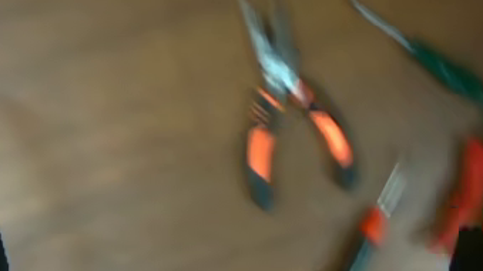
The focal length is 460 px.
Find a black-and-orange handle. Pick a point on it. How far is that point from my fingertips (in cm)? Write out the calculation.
Where the fingertips would meet: at (225, 245), depth ~ 9.5 cm
Black-and-orange handle: at (267, 110), depth ~ 37.0 cm
Forward = object depth - fingertip depth = 37.0 - 9.5 = 27.5 cm
Right of the fingertips ~ 3.3 cm
Down from the fingertips ~ -0.7 cm
Total distance = sqrt(forward**2 + right**2 + down**2) = sqrt(27.5**2 + 3.3**2 + (-0.7)**2) = 27.7 cm
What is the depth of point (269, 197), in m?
0.365
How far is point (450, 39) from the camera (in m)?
0.378
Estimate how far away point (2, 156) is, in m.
0.362
